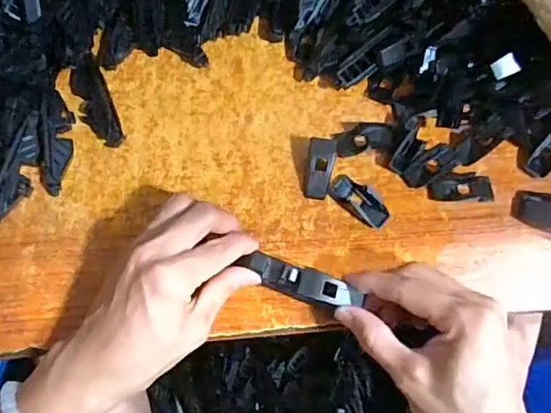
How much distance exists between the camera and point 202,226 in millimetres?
289

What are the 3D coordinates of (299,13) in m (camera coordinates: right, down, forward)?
(0.017, -0.139, 0.360)

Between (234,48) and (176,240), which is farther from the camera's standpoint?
(234,48)

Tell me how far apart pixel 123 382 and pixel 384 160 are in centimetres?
22.3

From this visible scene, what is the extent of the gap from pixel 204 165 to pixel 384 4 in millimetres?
171

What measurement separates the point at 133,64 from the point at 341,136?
163 mm

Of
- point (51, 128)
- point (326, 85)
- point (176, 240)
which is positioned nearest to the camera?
point (176, 240)

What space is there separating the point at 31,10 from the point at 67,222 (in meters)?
0.153

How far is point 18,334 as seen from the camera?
30.9cm

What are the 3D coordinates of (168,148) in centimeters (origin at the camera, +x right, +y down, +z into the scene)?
(-7.6, -4.1, 35.3)

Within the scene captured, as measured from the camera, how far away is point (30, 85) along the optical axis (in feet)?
1.117

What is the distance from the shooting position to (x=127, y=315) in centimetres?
26.5

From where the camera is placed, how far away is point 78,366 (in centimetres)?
26.8

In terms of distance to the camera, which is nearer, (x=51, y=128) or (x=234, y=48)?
(x=51, y=128)

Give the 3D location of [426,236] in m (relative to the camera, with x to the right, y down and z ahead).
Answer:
(0.101, 0.020, 0.353)

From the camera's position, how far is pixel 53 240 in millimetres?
328

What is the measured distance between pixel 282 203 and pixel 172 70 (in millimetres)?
131

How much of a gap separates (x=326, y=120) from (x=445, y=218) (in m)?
0.106

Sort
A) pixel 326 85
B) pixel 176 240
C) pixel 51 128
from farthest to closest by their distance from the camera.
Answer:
1. pixel 326 85
2. pixel 51 128
3. pixel 176 240

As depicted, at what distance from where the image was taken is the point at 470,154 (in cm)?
36.7

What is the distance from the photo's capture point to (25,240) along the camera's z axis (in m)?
0.325

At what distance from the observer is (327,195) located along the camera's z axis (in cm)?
35.1

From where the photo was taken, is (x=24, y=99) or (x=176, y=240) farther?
(x=24, y=99)
